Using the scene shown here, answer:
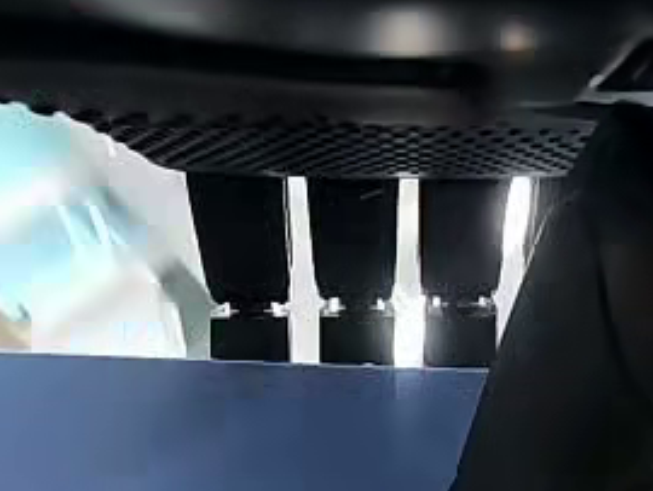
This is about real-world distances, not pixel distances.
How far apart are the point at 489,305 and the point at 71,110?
0.090 m

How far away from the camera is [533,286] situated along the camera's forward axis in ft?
0.202

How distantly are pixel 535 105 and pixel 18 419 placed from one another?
0.325 ft

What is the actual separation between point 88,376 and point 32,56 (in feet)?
0.253

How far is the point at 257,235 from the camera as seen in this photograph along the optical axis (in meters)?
0.135

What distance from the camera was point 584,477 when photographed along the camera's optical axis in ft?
0.182

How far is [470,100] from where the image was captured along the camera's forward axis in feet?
0.192

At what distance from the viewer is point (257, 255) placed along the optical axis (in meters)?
0.138

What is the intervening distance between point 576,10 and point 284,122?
3.0 centimetres

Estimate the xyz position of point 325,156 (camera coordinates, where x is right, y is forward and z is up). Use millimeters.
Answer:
(0, 91, 11)

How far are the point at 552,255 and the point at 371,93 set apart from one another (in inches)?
0.78

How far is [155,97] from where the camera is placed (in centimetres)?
6.4

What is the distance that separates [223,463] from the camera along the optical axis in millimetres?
114

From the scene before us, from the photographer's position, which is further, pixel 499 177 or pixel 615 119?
pixel 499 177

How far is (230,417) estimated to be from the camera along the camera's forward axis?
120 mm

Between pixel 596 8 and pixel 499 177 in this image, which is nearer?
pixel 596 8

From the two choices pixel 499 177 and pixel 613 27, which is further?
pixel 499 177

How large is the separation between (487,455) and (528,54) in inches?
1.45

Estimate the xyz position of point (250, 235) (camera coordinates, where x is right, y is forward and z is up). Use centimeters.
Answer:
(-1.4, 13.5, 0.1)

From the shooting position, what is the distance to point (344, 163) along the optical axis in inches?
3.68

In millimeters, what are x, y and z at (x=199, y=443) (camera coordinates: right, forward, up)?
(-20, 117, -32)
